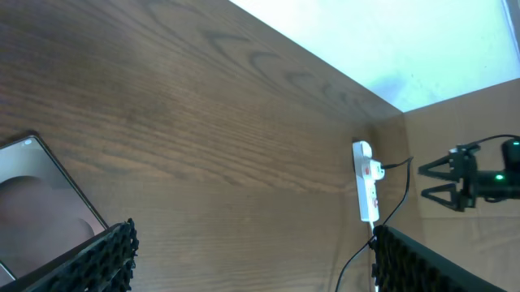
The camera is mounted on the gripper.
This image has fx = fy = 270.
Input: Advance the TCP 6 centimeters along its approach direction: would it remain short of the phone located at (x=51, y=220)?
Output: Yes.
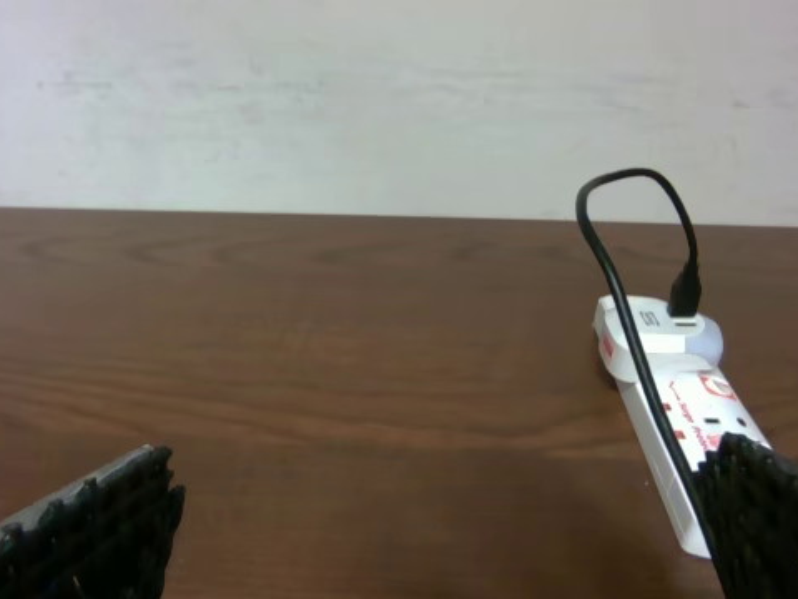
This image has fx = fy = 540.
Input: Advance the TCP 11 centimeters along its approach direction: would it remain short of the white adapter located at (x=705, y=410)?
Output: Yes.
